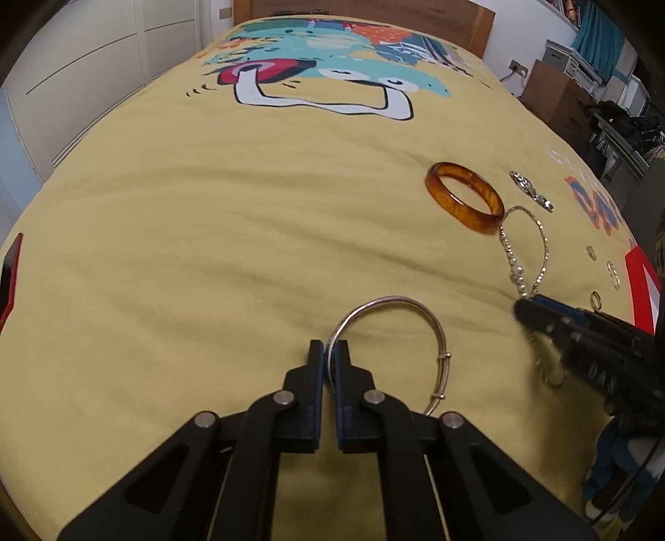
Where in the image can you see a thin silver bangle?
(398,300)

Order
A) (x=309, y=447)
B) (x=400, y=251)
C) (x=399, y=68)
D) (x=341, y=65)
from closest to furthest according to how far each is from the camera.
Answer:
(x=309, y=447)
(x=400, y=251)
(x=341, y=65)
(x=399, y=68)

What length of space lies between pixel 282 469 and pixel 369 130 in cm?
27.7

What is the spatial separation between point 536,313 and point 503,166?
0.667 feet

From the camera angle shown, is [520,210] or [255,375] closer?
[255,375]

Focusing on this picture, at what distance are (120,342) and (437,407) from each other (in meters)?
0.183

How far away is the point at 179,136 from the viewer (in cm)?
21.6

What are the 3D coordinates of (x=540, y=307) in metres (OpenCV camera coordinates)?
(0.134, 0.017, 0.120)

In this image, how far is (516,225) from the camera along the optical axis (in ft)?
0.588

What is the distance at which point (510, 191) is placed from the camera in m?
0.204

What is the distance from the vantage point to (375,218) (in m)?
0.163

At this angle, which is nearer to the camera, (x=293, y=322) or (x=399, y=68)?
(x=293, y=322)

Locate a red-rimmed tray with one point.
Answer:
[640, 271]

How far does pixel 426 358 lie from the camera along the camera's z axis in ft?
0.406

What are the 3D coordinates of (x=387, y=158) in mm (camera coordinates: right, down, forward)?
(50, -105, 199)

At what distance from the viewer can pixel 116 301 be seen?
12.4 centimetres

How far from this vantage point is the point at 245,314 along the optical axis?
0.128m

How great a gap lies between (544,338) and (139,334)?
265 mm

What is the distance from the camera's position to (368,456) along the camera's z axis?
9.8 centimetres
